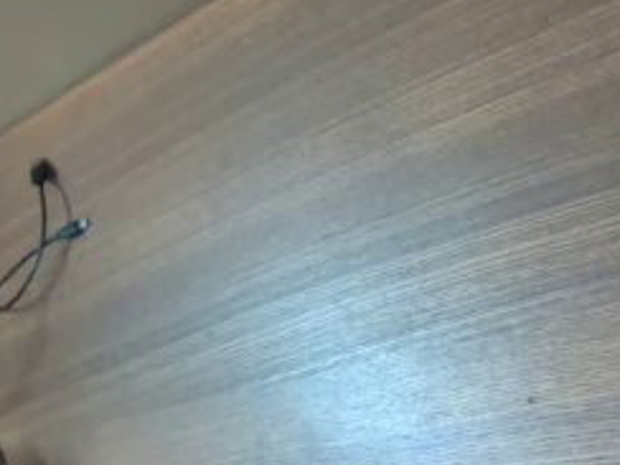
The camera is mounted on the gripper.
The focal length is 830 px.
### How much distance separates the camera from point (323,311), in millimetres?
About 478 mm.

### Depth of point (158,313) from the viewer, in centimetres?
About 56.9 cm.

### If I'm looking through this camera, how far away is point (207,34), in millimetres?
About 590 mm.

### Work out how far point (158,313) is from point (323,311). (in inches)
About 5.7 in.

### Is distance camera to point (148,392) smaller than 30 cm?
Nope.

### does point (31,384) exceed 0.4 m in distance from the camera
Yep.

